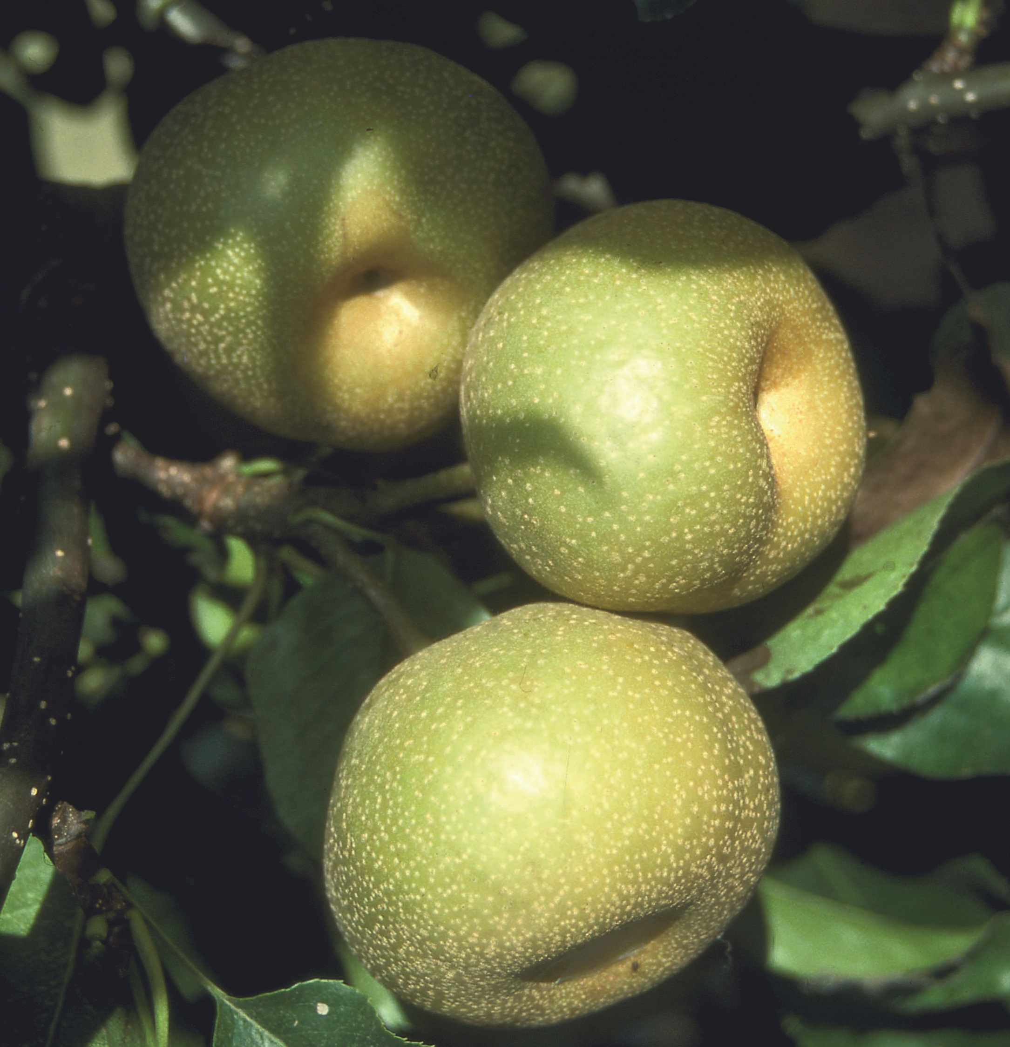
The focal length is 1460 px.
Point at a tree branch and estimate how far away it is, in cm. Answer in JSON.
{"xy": [273, 494], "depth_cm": 27.0}
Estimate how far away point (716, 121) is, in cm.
27.8
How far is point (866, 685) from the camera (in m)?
0.277
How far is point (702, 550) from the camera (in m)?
0.226
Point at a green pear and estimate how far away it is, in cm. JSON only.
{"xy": [548, 813], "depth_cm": 21.2}
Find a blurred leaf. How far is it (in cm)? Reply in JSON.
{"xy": [335, 674], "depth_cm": 26.1}
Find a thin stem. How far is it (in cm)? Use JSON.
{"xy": [183, 708], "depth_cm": 26.8}
